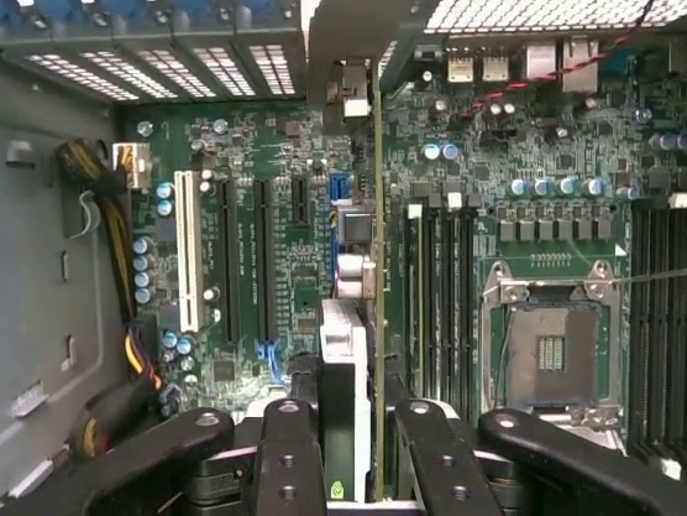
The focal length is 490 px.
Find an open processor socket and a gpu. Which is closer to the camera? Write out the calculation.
Open processor socket: pixel (551, 349), depth ≈ 26.6 cm
Gpu: pixel (377, 295), depth ≈ 12.6 cm
Compare the depths: 12.6 < 26.6
Closer to the camera: gpu
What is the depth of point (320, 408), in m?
0.117
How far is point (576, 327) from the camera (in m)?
0.263
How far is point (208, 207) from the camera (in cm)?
26.7
